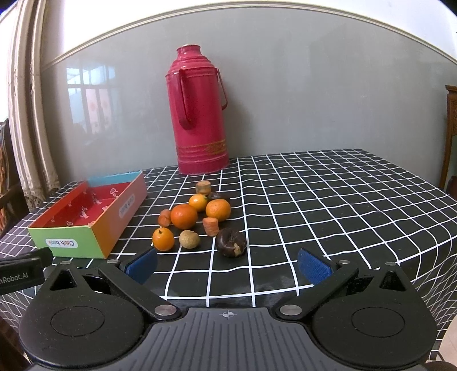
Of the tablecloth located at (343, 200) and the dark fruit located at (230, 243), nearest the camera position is the dark fruit.
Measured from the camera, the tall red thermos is 50.1 cm away.
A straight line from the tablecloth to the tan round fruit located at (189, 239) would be 27.3 cm long.
